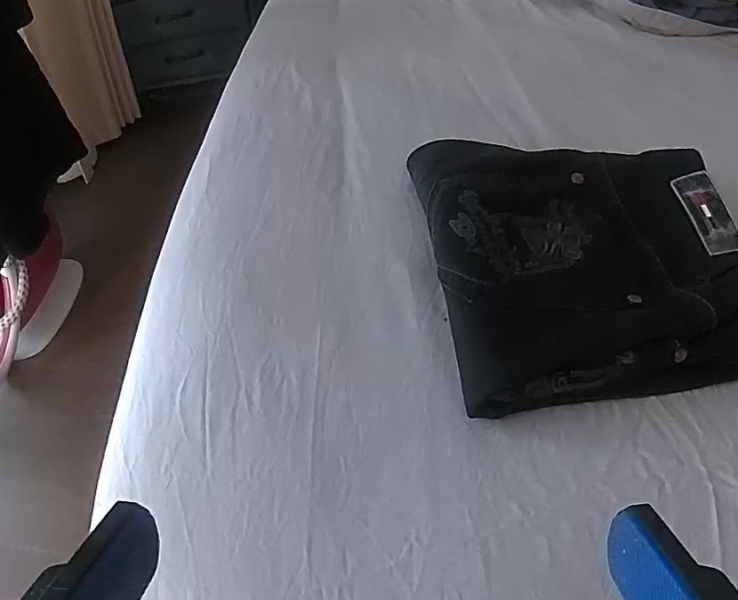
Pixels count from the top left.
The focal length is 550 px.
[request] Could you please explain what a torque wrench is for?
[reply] A torque wrench is used to tighten nuts and bolts to a specific torque.
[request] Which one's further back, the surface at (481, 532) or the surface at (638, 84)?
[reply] surface at (638, 84)
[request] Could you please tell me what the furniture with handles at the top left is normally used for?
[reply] Storing clothes or other belongings
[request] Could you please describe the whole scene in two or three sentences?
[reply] A folded black denim garment with distressed patches and metal studs lies on a bed covered with a white sheet. To the left of the bed are a brown floor, a beige curtain, a dark set of drawers and a red and white object with a patterned cord. The two blue and black tips of a gripper are visible at the bottom corners.
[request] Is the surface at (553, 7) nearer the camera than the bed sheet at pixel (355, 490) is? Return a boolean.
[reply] False
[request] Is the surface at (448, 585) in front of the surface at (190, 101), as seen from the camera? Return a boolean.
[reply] True
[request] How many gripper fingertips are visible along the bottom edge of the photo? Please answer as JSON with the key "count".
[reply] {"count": 2}
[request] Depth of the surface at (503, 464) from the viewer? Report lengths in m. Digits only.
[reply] 0.240
